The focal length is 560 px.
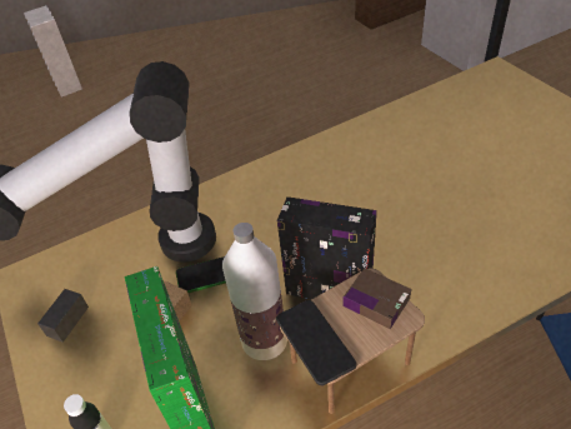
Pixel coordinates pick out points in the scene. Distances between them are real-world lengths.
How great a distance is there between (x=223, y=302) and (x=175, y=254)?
0.514ft

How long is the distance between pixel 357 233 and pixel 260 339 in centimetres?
25.3

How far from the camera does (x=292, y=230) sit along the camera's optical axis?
97.8 cm

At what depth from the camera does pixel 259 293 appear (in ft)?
2.880

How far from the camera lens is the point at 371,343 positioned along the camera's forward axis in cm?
88.3

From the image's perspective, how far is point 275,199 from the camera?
1322 mm

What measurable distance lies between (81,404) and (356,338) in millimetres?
443

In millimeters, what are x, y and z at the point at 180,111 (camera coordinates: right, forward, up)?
(-178, 941, 173)

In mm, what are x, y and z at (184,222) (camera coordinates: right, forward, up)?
(-207, 1128, -15)

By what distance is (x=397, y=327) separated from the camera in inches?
35.44

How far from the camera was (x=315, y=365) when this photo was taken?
0.852 metres

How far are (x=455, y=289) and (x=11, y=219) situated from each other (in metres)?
0.846

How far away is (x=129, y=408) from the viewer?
97.2 centimetres

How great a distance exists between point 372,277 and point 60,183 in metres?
0.578

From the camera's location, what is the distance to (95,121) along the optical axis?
964mm

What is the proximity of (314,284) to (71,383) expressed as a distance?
0.498m

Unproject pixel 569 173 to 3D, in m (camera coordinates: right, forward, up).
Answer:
(0.635, 1.307, 0.091)

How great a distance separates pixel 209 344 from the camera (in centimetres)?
105.5
